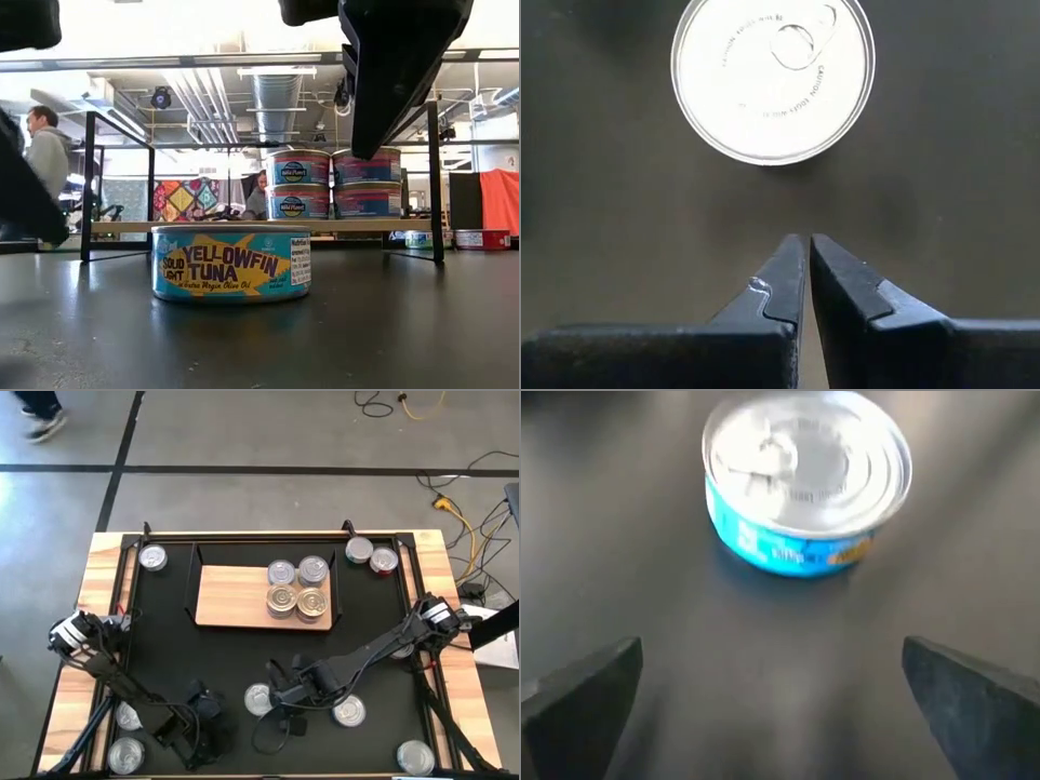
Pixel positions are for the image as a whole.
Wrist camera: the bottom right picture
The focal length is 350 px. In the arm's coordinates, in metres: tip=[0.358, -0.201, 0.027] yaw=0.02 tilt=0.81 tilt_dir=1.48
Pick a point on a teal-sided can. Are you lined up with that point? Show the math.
Teal-sided can: pixel (805, 480)
Spot straight below the gripper: (759, 672)
Error right in the picture ≈ 0.013 m
Error up in the picture ≈ 0.066 m
Picture right, in the arm's axes = (cos(yaw), sin(yaw)) = (cos(0.02), sin(0.02)) = (1.000, 0.020)
Picture up, in the arm's axes = (-sin(yaw), cos(yaw)) = (-0.020, 1.000)
Move = error right × picture right + error up × picture up = 0.013 × (1.000, 0.020) + 0.066 × (-0.020, 1.000) = (0.012, 0.066) m
New position = tip + move = (0.358, -0.201) + (0.012, 0.066) = (0.370, -0.135) m
Length of the move = √(0.012² + 0.066²) = 0.067 m
Lined up (within 0.02 m)? 0.067 ≥ 0.02, so no
